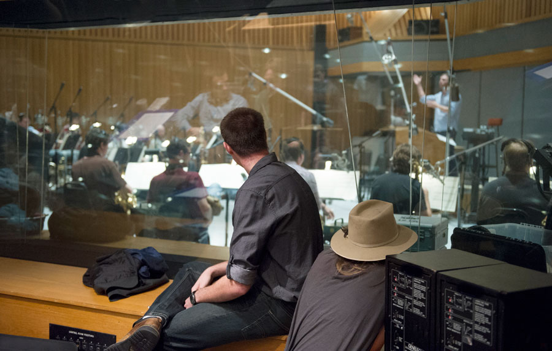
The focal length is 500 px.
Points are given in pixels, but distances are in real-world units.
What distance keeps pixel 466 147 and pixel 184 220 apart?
2.21m

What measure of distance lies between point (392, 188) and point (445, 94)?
0.75m

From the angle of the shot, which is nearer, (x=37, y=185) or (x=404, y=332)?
(x=404, y=332)

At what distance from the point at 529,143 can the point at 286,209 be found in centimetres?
159

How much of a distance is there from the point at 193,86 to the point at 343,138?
4.17 ft

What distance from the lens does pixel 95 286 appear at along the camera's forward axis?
291 cm

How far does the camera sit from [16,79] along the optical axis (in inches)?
165

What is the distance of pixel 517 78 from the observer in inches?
113

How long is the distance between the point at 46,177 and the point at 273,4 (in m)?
2.41

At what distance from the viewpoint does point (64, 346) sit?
2301mm

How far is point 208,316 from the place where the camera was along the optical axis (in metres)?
2.25

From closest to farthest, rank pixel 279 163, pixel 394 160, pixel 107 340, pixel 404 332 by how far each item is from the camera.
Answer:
1. pixel 404 332
2. pixel 279 163
3. pixel 107 340
4. pixel 394 160

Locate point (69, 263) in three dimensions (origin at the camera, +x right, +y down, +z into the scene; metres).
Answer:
(-1.55, 0.66, 3.73)

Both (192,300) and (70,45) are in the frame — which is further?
(70,45)

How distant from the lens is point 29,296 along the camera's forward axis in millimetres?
2936

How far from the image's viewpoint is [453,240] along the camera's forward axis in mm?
2996

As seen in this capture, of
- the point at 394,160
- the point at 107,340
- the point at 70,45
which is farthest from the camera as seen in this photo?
the point at 70,45

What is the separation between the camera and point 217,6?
12.2 feet

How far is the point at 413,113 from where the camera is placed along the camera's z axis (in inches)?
133

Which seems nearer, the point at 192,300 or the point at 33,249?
the point at 192,300

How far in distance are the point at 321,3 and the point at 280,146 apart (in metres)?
1.09

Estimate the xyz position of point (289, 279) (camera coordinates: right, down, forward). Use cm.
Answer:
(6, 46, 221)

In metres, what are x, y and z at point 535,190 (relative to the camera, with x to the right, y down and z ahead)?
(1.47, 0.08, 2.83)
